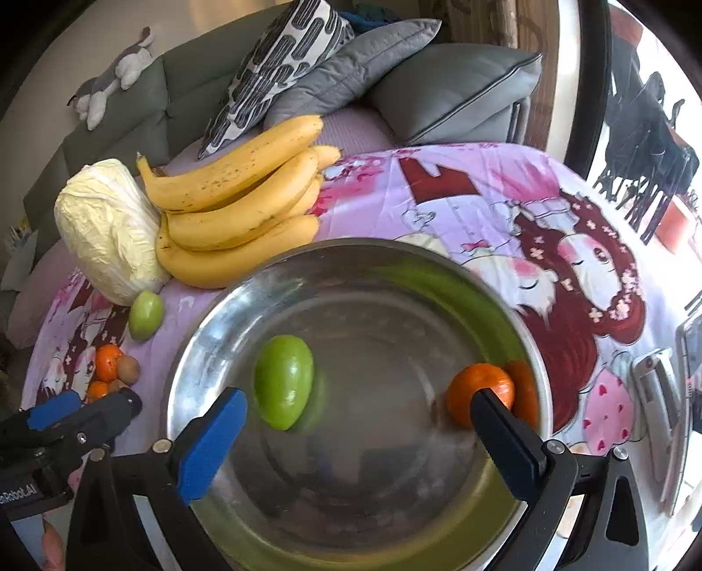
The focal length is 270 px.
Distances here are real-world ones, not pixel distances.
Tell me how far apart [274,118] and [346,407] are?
20.32 inches

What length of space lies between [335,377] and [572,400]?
165 millimetres

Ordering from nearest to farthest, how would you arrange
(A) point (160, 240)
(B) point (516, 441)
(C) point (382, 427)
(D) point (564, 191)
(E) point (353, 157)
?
(B) point (516, 441)
(C) point (382, 427)
(A) point (160, 240)
(D) point (564, 191)
(E) point (353, 157)

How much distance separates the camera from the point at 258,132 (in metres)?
0.443

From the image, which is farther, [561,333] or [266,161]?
[266,161]

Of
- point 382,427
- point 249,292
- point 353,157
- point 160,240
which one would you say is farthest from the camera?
point 353,157

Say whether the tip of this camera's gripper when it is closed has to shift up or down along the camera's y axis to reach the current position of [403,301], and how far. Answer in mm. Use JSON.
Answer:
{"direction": "up", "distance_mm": 42}

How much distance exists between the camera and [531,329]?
0.533ft

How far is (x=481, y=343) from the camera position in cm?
15.8

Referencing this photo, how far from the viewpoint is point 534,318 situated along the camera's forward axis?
166mm

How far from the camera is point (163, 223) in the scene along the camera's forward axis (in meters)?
0.214

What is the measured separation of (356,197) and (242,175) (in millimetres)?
129

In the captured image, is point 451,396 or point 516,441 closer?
point 516,441

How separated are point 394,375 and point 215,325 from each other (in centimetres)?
13.1

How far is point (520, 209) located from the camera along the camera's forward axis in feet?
0.772

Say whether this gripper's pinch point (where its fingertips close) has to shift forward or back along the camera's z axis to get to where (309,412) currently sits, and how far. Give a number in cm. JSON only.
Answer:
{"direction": "forward", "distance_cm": 3.2}

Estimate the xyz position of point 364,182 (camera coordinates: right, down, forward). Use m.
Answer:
(0.010, -0.151, 0.297)

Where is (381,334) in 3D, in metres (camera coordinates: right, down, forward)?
(0.018, 0.017, 0.185)

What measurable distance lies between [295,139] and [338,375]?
19.9 centimetres

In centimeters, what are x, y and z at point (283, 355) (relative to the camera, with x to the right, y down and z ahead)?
(-4.1, 2.6, 14.8)

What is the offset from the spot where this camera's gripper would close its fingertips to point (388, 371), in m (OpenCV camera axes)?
(0.020, 0.003, 0.041)

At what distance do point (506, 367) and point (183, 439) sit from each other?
0.533 feet

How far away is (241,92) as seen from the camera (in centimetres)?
34.6

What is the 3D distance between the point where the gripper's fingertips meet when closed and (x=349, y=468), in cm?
5.8

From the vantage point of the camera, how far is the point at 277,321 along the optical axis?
0.653 ft

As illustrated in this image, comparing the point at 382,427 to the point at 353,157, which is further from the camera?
the point at 353,157

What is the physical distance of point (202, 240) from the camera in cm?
20.2
